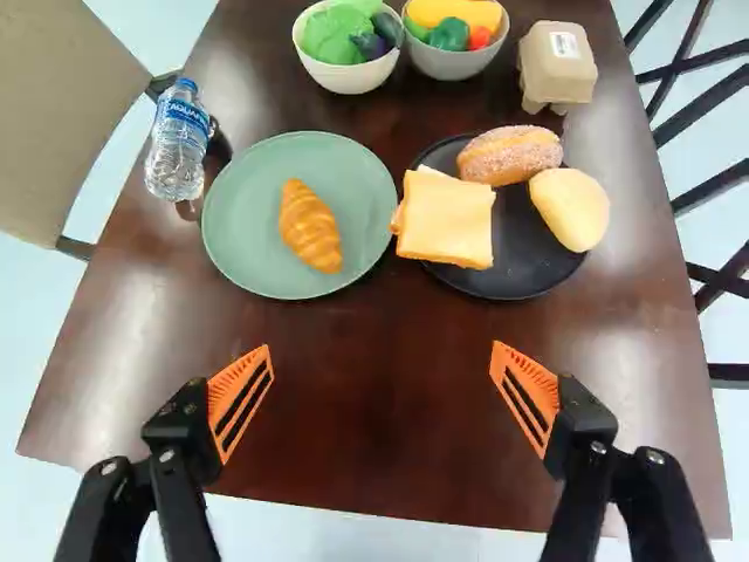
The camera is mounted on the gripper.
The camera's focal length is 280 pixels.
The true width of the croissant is 2.6 in.
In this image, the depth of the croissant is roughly 13.0 in.
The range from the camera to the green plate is 14.5 in.
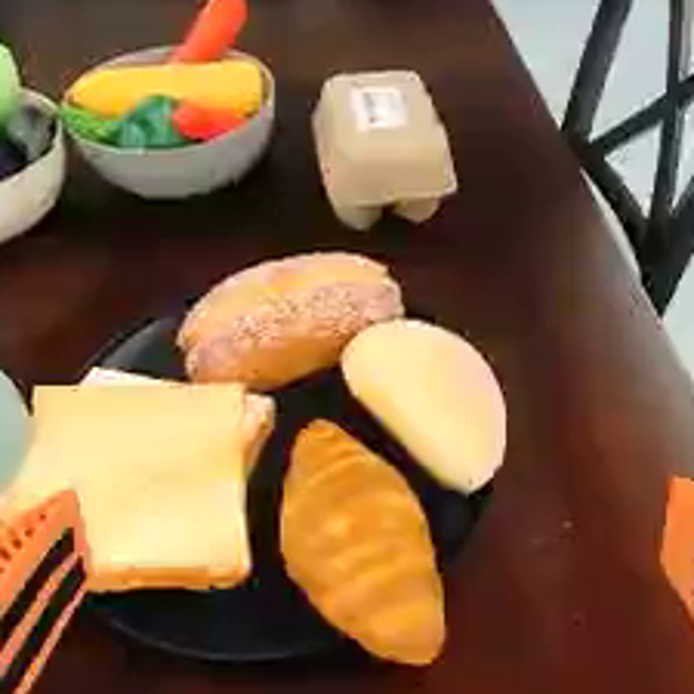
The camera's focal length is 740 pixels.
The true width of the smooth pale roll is 2.5 in.
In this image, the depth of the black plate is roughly 13.7 in.
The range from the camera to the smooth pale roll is 15.2 in.
